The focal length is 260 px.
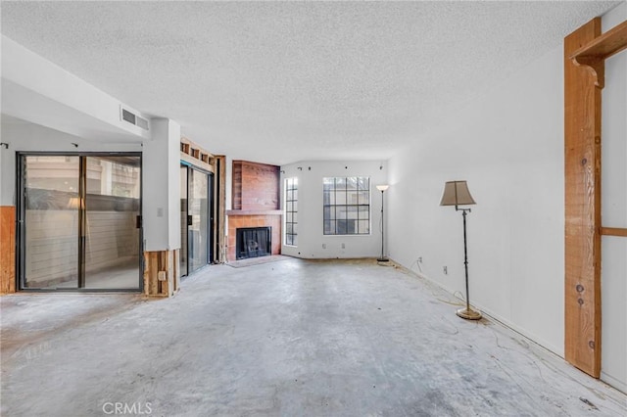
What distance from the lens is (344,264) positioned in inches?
231

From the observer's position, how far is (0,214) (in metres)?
3.79

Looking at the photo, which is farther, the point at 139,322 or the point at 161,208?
the point at 161,208

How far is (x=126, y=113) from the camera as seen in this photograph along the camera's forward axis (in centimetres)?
327

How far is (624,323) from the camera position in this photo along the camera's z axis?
67.5 inches

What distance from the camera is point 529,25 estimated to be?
6.14ft

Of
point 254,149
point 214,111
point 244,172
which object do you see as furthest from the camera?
point 244,172

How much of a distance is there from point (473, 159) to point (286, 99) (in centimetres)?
245

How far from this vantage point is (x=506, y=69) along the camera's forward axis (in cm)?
245

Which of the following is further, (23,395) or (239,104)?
(239,104)

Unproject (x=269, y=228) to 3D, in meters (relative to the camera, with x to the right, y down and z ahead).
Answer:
(-1.20, 0.55, 7.04)

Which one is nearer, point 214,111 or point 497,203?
point 497,203

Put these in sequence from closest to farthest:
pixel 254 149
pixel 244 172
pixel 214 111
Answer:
pixel 214 111 < pixel 254 149 < pixel 244 172

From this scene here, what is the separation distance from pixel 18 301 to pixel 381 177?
6.96 meters

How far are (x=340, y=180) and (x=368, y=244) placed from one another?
6.03ft

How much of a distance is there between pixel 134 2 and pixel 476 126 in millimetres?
3533

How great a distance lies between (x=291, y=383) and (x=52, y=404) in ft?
5.03

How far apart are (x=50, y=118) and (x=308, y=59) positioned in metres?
2.96

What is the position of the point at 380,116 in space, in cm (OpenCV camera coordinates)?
(97, -132, 368)

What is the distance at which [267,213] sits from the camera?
6879 millimetres

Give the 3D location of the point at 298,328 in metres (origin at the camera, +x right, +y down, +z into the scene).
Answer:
(-0.16, 1.27, 2.71)

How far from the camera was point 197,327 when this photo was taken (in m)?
2.75

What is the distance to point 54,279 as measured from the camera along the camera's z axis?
154 inches
